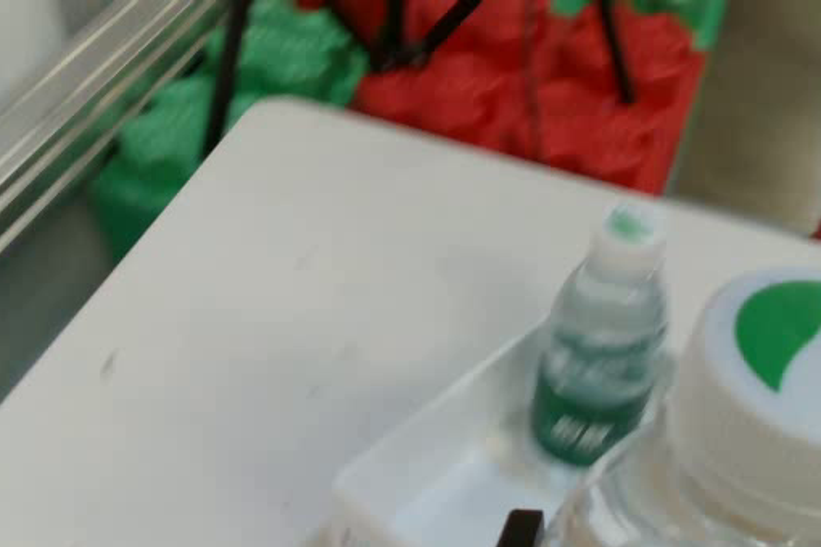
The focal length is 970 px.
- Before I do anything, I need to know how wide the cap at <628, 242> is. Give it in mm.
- 31 mm.
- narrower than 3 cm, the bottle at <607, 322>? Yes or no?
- No.
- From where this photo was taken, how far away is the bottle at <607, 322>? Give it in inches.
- 17.4 in.
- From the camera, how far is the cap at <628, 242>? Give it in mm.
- 418 mm.
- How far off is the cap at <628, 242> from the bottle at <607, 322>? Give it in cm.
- 4.1 cm.
